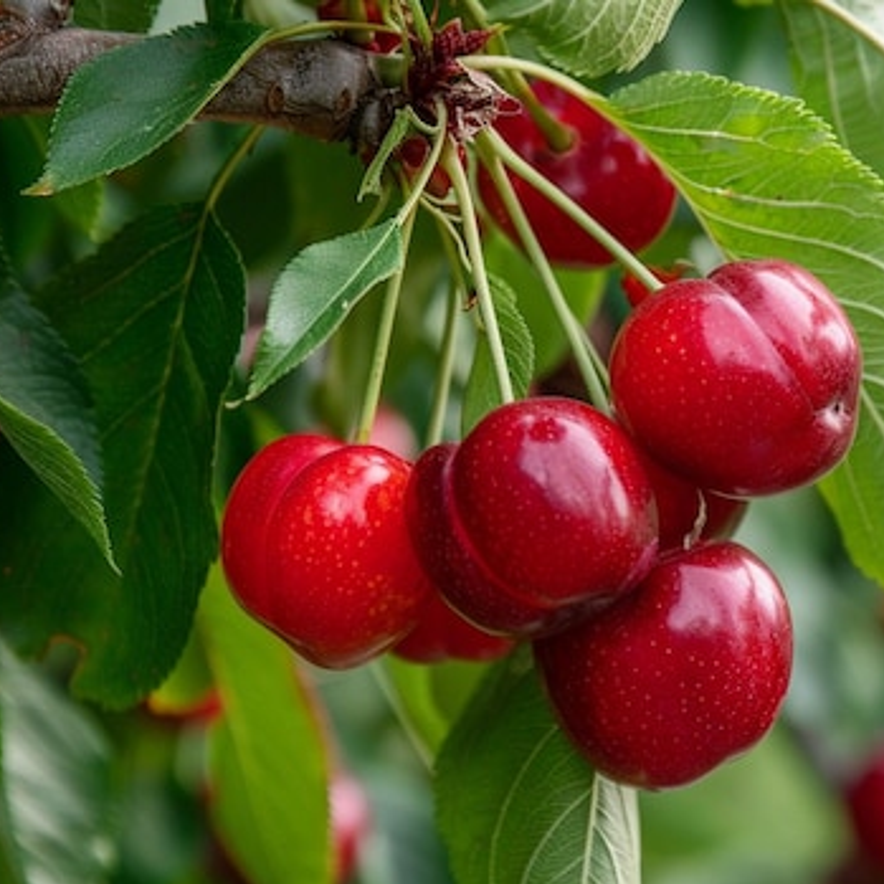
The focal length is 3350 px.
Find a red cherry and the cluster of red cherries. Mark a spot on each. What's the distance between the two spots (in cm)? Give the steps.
Red cherry: at (675, 669), depth ≈ 32.9 cm
Cluster of red cherries: at (578, 495), depth ≈ 31.9 cm
Difference in the image plane ≈ 2.0 cm
Depth difference = 32.9 − 31.9 = 1.0 cm
Total distance = √(difference in the image plane² + depth difference²) = √(2.0² + 1.0²) = 2.2 cm
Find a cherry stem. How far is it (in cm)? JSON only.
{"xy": [548, 282], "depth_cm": 33.7}
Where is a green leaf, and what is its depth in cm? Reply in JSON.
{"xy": [859, 262], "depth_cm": 35.0}
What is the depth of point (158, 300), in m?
0.36
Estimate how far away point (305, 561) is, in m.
0.33
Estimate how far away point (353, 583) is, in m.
0.33
